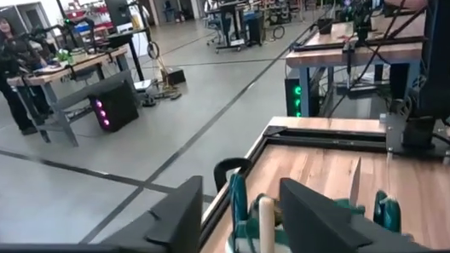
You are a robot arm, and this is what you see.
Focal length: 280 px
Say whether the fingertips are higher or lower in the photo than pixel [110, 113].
lower
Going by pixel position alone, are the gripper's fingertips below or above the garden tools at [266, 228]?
above
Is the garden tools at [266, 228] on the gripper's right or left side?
right
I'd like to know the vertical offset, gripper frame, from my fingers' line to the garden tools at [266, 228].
down by 15 cm
